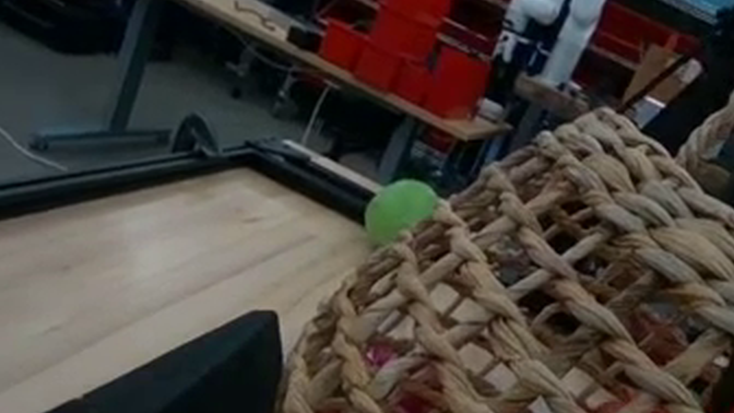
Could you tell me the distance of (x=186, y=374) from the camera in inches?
3.36

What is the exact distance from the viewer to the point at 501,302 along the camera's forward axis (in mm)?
170

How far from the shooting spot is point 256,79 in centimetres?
438.2

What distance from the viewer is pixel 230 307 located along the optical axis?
1.727 feet

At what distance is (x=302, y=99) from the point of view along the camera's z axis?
13.759 feet

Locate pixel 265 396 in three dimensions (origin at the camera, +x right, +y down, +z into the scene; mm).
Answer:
(-14, 27, 102)

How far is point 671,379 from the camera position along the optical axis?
0.15m

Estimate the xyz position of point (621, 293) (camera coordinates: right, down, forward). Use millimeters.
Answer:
(63, 22, 168)

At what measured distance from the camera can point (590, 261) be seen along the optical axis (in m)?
0.18

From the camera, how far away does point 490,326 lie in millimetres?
169

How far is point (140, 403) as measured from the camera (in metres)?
0.08
